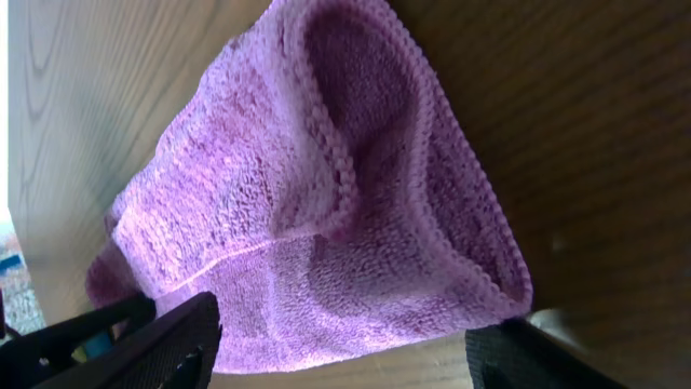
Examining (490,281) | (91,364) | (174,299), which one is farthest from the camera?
(174,299)

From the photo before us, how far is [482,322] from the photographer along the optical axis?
0.273ft

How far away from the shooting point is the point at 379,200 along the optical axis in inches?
3.66

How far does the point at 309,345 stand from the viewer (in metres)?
0.131

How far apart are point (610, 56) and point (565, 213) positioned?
33 millimetres

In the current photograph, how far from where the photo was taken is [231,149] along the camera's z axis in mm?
131

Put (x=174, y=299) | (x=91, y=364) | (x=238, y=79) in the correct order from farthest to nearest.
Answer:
(x=174, y=299) > (x=238, y=79) > (x=91, y=364)

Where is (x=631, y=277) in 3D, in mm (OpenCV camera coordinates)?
(61, 18, 73)

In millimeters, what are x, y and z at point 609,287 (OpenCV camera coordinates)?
(58, 21, 76)

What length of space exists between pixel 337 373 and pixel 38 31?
16.12 inches

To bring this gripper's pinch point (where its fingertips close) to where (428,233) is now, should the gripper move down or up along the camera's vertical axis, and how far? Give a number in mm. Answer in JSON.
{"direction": "up", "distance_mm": 25}

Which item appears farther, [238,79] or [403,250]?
[238,79]

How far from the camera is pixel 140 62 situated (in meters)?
0.201

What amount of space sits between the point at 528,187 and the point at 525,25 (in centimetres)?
3.6

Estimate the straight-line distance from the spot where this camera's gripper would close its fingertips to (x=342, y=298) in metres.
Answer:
0.013

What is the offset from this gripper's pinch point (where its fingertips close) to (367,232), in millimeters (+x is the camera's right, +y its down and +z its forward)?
(7, -24, 2)

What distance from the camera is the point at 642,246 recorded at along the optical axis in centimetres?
7.1

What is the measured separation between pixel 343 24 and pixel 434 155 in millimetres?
39

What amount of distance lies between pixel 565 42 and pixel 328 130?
0.184 feet

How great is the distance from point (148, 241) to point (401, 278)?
0.553ft

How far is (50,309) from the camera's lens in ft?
2.103

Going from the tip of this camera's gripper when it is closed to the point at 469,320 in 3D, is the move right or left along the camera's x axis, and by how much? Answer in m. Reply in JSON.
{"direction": "right", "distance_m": 0.031}

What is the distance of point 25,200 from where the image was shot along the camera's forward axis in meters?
0.586

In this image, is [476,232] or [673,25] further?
[476,232]

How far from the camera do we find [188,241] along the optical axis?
0.176 metres

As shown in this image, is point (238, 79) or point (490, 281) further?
point (238, 79)

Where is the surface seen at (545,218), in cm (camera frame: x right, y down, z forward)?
(4.7, 0.6, 8.1)
